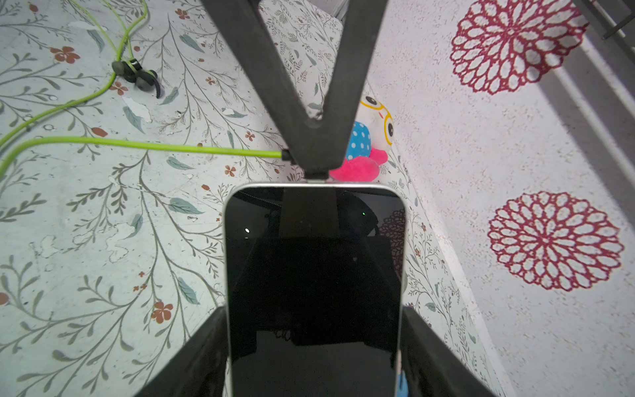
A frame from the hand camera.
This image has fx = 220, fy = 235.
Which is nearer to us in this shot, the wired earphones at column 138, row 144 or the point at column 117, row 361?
the point at column 117, row 361
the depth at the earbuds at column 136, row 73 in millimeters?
241 mm
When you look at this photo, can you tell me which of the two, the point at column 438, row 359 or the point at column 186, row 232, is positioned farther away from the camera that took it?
the point at column 186, row 232
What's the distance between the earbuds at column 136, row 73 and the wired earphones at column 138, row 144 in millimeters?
79 mm
